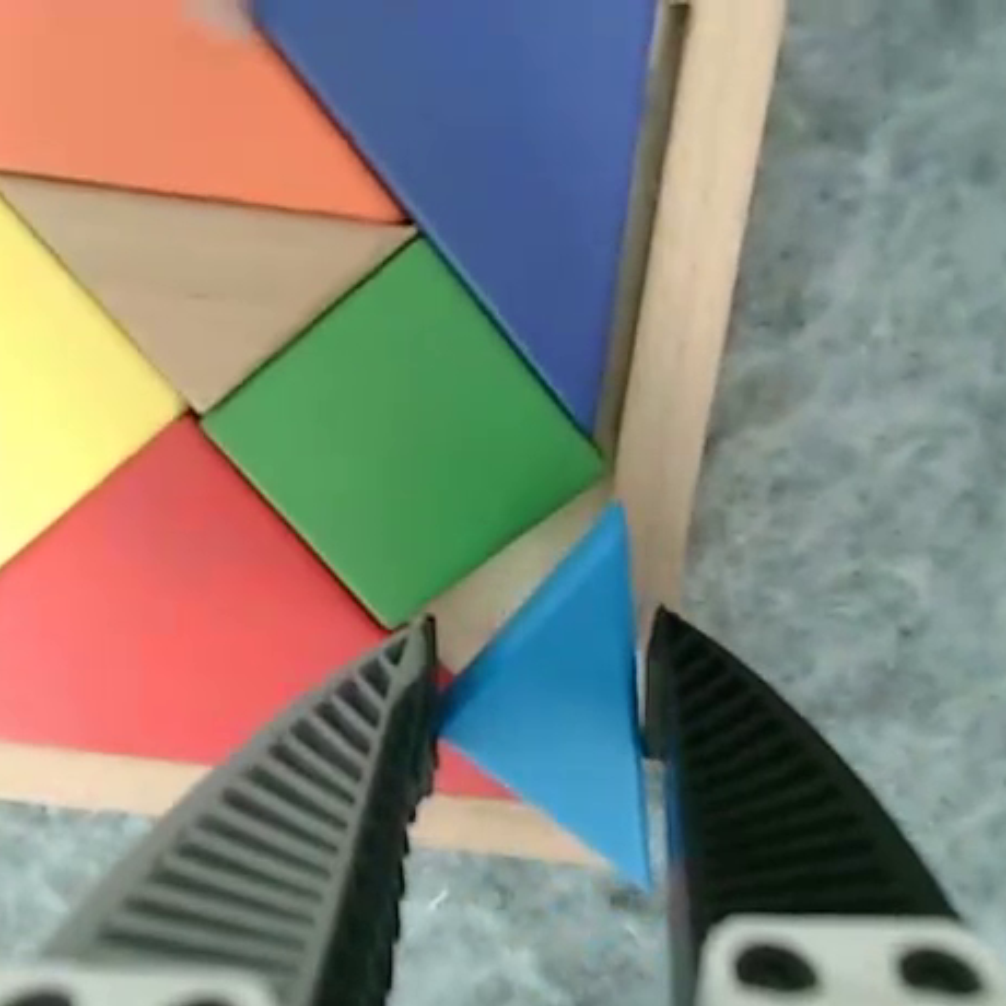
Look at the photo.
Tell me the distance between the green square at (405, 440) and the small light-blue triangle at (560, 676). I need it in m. 0.034m
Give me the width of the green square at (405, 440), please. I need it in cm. 3.6cm
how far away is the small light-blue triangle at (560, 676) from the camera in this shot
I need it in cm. 11.4cm
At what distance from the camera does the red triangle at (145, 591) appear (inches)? 5.1in
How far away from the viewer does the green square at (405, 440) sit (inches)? 4.7in
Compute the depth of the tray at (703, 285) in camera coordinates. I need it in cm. 11.3cm
